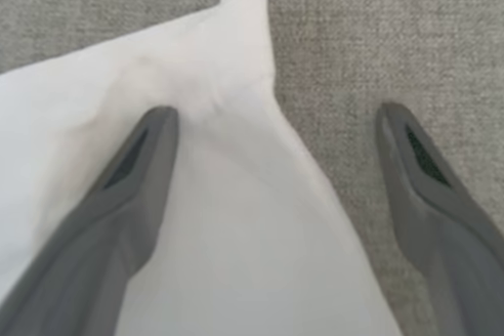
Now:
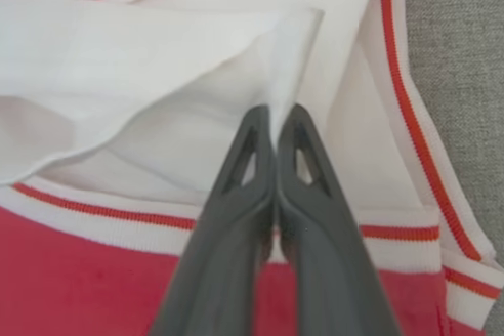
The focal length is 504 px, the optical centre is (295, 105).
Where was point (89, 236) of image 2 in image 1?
out of view
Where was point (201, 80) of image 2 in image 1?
moved
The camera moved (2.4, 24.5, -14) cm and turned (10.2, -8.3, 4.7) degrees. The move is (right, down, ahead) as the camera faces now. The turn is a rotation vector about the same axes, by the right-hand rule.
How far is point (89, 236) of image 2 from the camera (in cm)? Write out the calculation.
In image 1: out of view, so can't triangulate
Depth ~ 15.6 cm
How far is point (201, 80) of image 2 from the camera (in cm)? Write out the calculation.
In image 1: it moved, so can't triangulate
Depth ~ 14.5 cm
